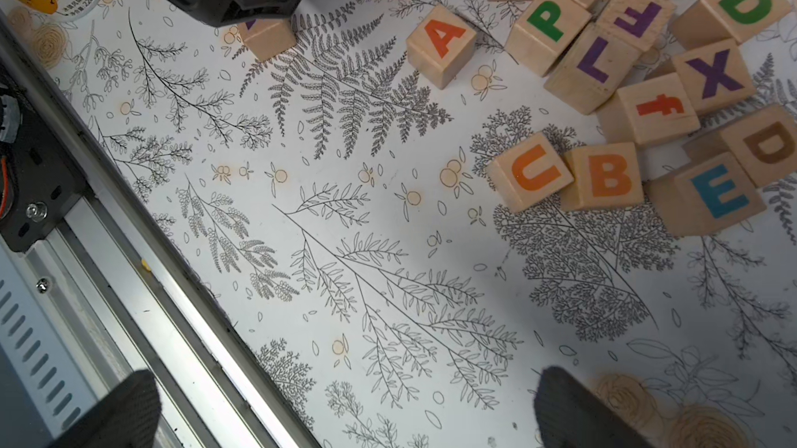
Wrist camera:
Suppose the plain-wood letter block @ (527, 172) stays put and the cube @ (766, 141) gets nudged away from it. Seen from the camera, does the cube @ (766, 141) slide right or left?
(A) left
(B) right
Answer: B
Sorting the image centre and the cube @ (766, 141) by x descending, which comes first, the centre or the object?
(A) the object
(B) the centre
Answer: A
